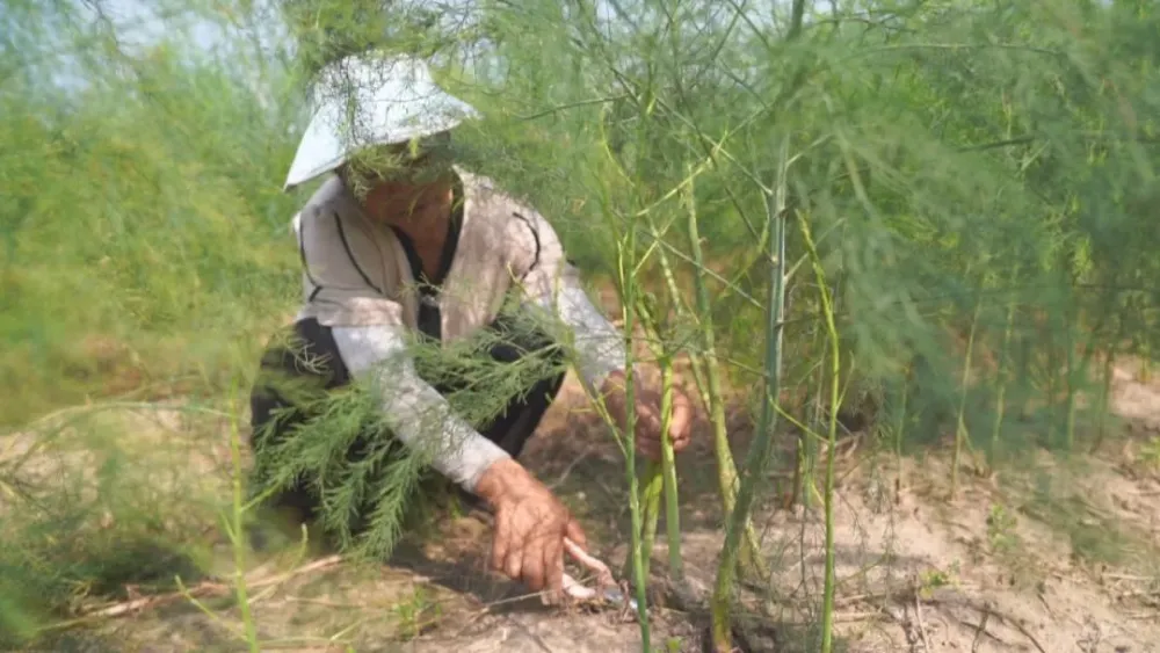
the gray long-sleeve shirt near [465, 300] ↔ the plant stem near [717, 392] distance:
0.61 m
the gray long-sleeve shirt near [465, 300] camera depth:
3.11 m
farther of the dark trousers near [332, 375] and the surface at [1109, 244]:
the dark trousers near [332, 375]
